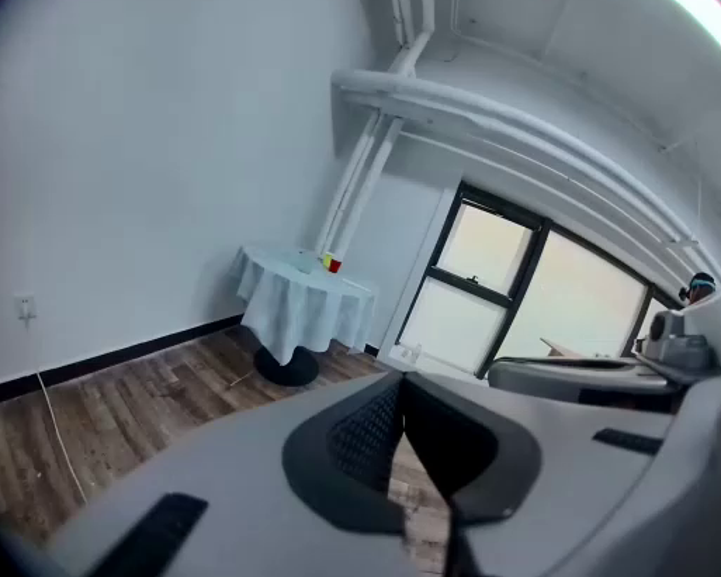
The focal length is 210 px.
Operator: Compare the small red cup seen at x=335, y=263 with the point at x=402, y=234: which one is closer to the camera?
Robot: small red cup seen at x=335, y=263
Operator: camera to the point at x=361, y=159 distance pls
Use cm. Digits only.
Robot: 147.3
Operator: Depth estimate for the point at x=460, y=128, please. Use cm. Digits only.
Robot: 114.4
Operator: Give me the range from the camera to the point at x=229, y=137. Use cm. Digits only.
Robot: 86.0
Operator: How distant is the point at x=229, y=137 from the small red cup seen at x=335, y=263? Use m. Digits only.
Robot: 0.873
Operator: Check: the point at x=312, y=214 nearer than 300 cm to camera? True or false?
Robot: true
